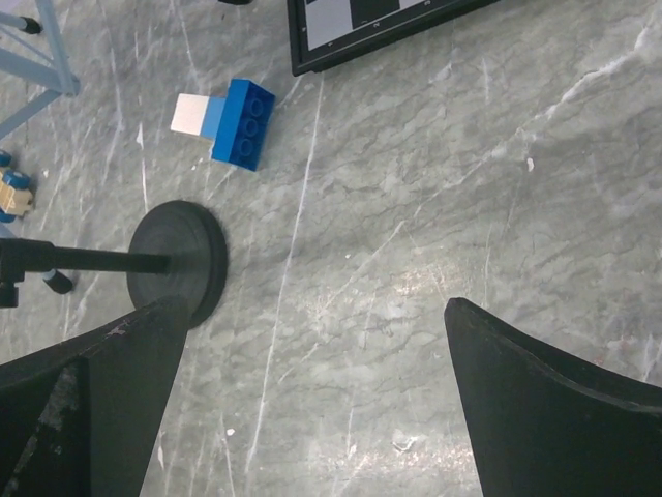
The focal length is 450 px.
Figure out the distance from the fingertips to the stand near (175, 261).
0.26 metres

